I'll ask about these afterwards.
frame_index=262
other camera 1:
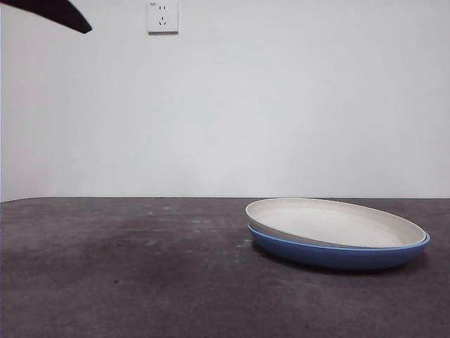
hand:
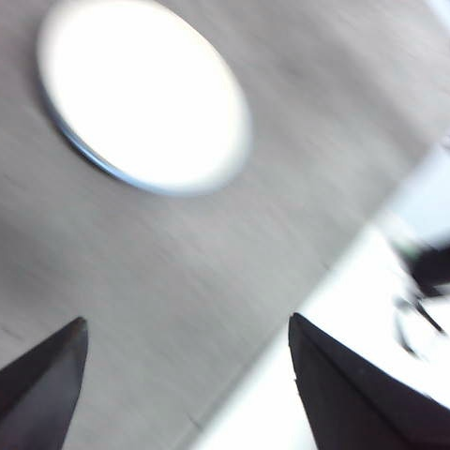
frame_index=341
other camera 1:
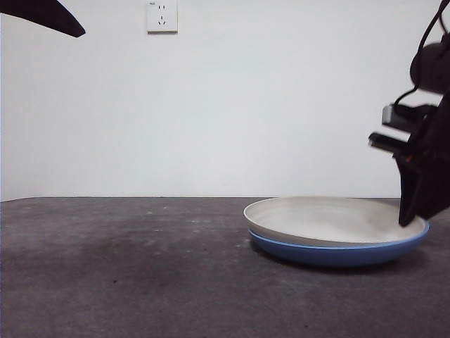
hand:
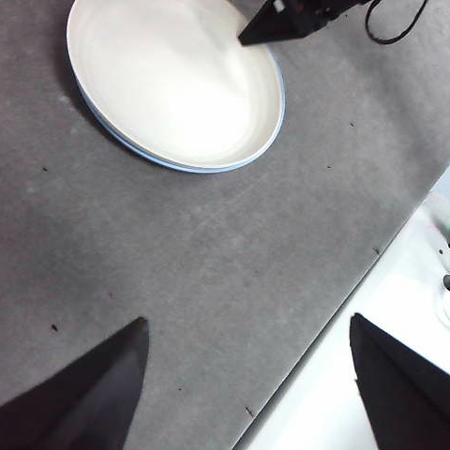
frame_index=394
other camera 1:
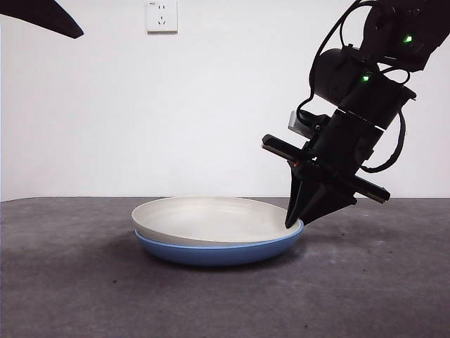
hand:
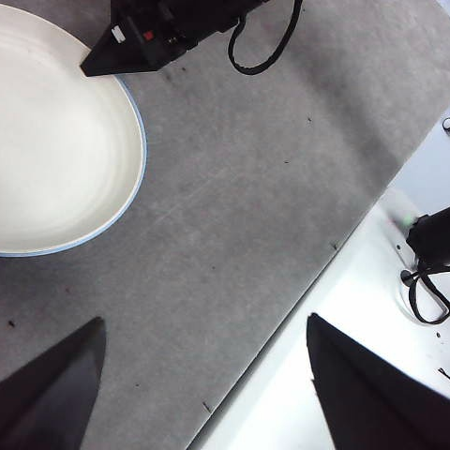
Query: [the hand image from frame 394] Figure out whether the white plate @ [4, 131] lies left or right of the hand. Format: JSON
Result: {"result": "left"}
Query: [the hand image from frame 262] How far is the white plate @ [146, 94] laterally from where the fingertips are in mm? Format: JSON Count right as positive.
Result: {"right_mm": -45}
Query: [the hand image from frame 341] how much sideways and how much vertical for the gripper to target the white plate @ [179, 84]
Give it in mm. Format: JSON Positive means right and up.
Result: {"right_mm": -71, "up_mm": 54}
